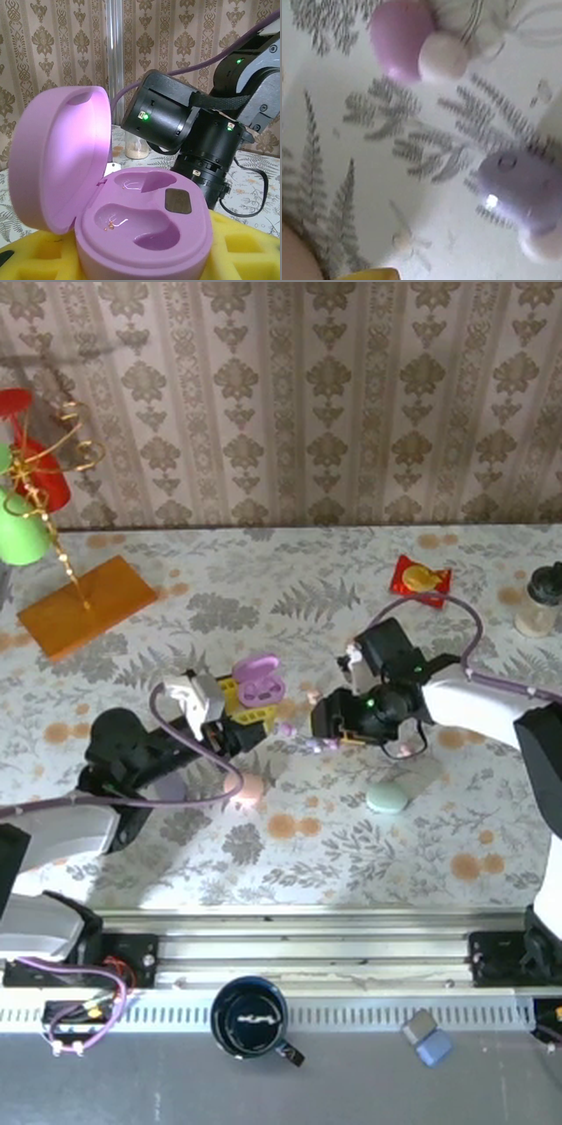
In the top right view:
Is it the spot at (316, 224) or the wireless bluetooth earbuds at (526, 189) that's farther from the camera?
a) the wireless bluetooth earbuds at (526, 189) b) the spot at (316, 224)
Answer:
b) the spot at (316, 224)
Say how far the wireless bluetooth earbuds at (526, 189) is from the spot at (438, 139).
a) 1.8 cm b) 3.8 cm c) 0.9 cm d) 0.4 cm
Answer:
b) 3.8 cm
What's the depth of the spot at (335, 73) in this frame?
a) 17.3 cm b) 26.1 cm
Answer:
a) 17.3 cm
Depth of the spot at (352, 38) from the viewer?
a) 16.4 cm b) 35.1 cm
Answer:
a) 16.4 cm
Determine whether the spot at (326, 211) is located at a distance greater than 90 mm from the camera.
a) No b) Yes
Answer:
b) Yes
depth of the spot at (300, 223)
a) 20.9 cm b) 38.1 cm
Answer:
a) 20.9 cm
